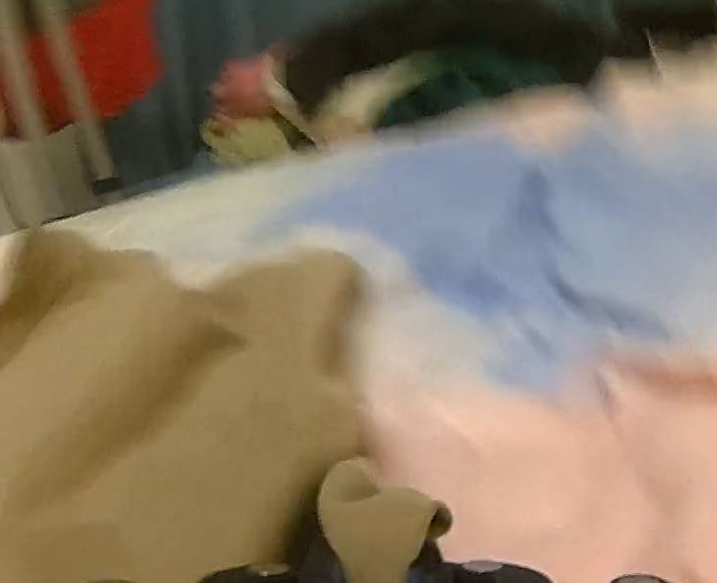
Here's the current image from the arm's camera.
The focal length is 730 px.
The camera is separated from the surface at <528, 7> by 108cm.
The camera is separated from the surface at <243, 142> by 123cm.
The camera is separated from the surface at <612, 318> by 24cm.
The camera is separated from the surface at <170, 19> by 134cm.
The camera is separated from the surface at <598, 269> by 27cm.
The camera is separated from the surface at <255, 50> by 138cm.
